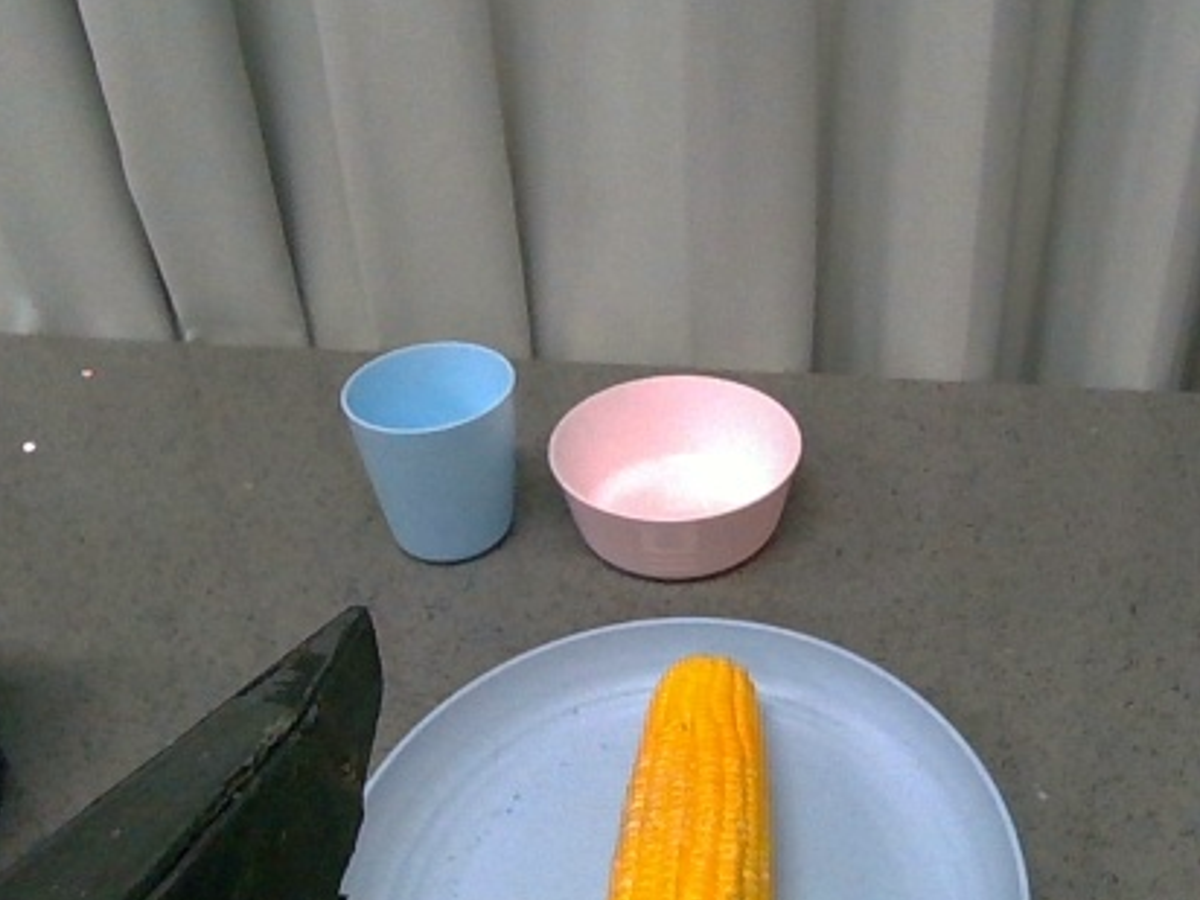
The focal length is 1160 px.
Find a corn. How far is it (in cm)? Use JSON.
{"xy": [685, 857], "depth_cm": 34.9}
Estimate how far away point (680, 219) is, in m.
0.652
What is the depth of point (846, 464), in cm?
62.3
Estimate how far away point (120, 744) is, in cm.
45.7
